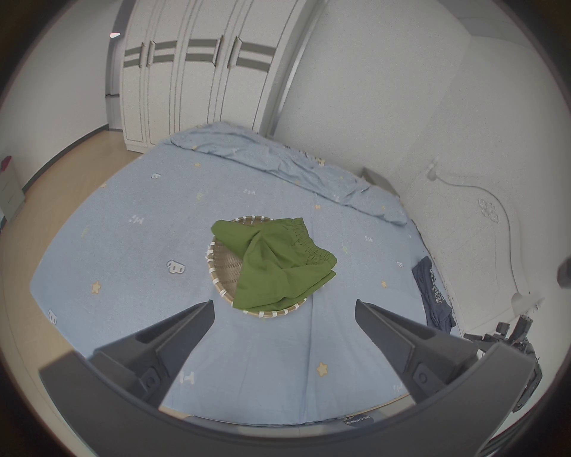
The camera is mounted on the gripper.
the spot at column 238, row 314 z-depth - 32.9 centimetres
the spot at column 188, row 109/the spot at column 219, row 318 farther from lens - The spot at column 188, row 109
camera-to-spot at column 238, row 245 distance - 32.4 centimetres
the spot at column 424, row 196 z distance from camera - 109.6 centimetres
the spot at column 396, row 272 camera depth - 62.9 centimetres
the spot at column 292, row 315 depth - 37.0 centimetres
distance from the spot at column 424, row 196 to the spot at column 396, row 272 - 100.7 centimetres
